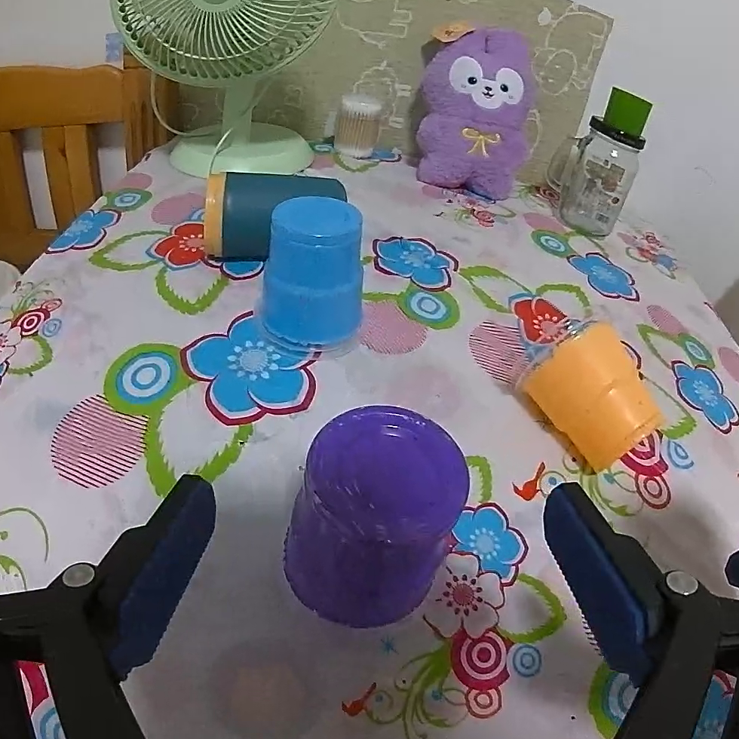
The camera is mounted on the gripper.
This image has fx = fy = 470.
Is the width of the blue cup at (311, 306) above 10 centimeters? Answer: nope
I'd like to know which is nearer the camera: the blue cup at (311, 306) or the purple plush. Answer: The blue cup, by the look of it.
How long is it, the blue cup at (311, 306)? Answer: That's around 9.3 centimeters.
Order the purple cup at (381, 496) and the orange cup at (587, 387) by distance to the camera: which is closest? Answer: The purple cup sits closer.
